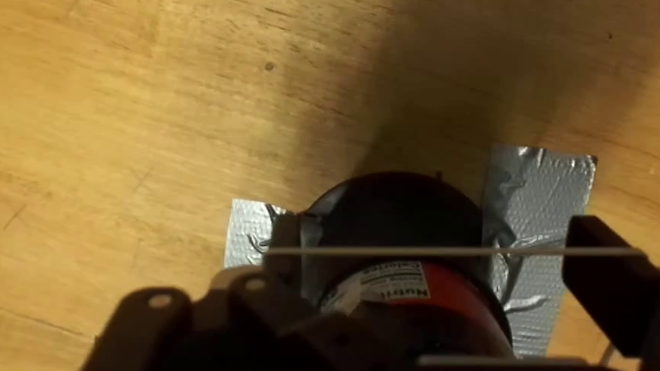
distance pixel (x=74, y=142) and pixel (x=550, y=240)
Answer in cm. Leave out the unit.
23.0
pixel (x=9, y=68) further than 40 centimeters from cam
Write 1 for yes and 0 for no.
0
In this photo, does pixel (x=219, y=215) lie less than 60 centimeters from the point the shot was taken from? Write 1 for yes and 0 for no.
1
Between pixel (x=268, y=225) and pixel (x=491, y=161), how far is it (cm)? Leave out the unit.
10.9
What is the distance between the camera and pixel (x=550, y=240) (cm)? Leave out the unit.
26.7
